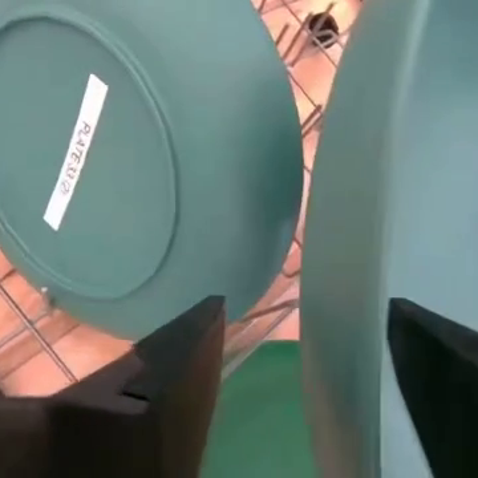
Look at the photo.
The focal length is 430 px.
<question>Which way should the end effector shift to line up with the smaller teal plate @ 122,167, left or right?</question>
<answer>To bring the tool in line with the smaller teal plate @ 122,167, nudge it left.</answer>
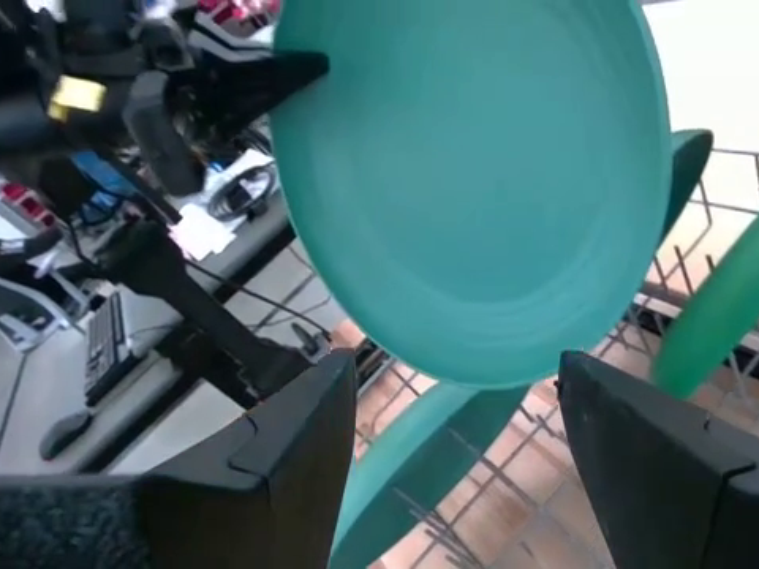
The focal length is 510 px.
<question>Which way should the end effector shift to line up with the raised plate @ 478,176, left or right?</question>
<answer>To bring the tool in line with the raised plate @ 478,176, nudge it right.</answer>
